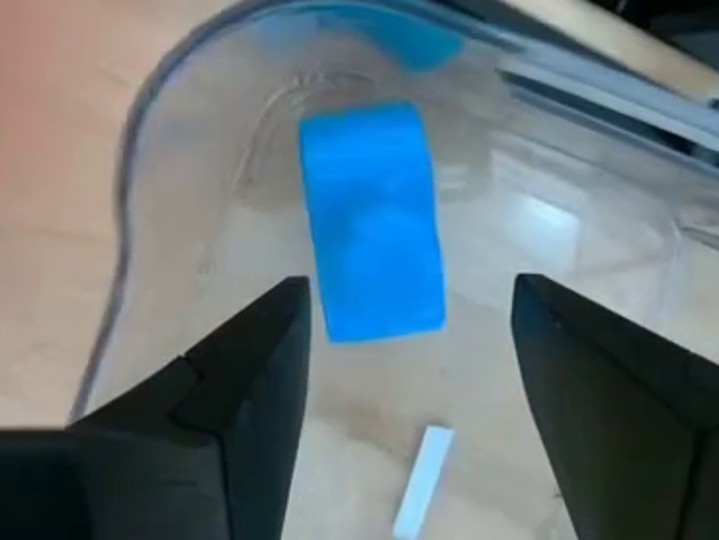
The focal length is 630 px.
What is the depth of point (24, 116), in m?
0.18
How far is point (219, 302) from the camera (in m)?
0.20
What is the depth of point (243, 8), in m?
0.18
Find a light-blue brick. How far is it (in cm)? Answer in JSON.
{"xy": [378, 237], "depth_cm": 13.9}
